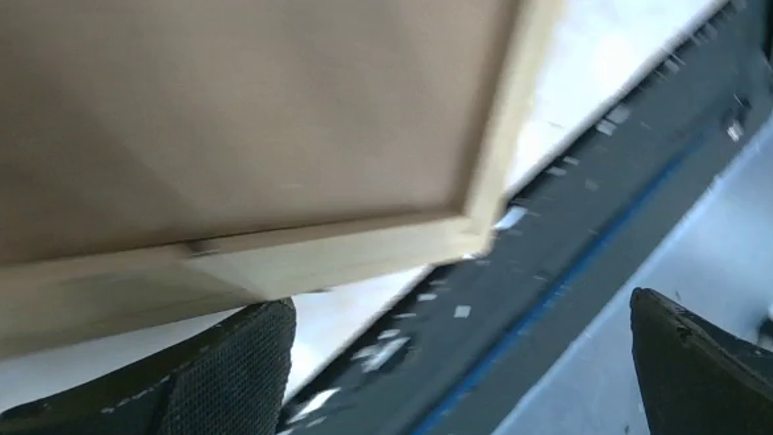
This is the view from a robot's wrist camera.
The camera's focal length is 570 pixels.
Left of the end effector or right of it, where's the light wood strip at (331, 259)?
Left.
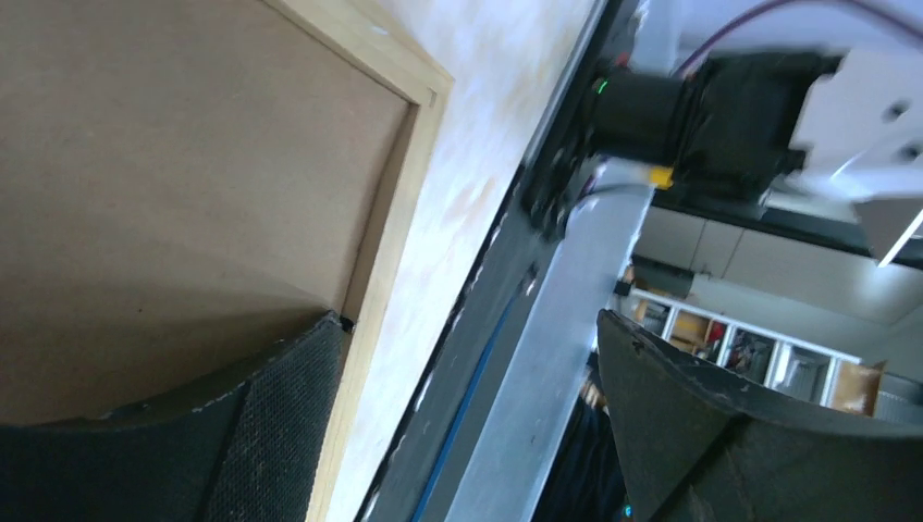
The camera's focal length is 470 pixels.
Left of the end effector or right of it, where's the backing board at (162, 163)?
Left.
